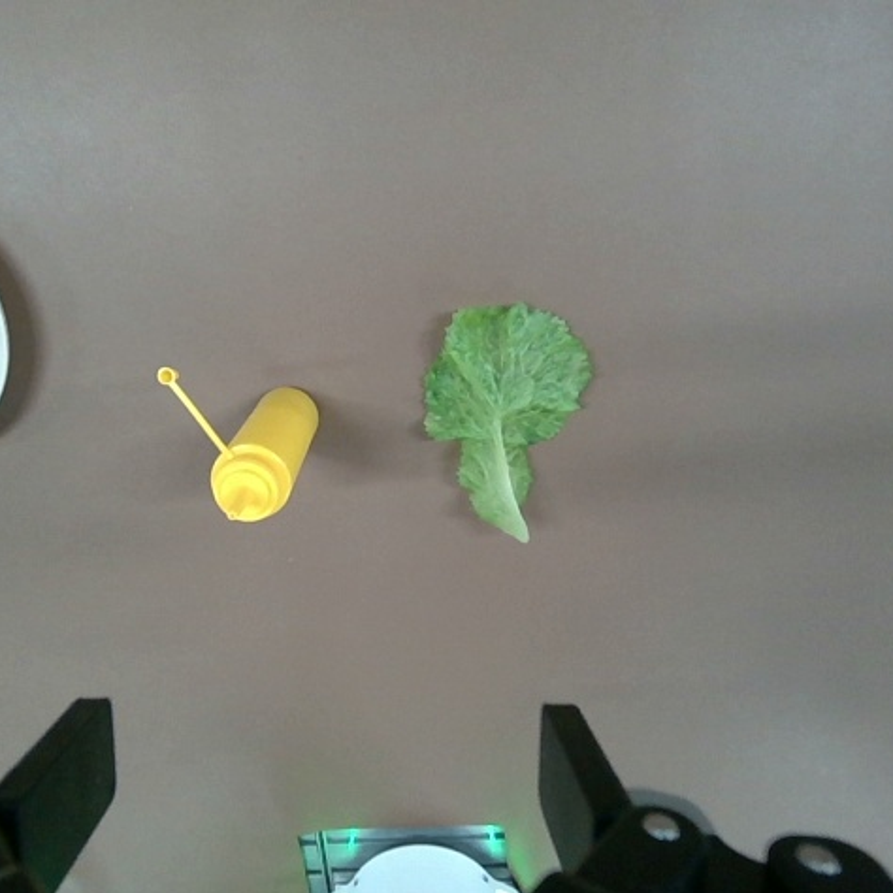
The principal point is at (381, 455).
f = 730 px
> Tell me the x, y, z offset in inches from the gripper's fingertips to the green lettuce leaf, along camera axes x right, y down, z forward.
[3.8, -4.3, 14.0]
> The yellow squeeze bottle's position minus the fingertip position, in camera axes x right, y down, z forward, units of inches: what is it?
[-2.3, -2.0, 9.8]
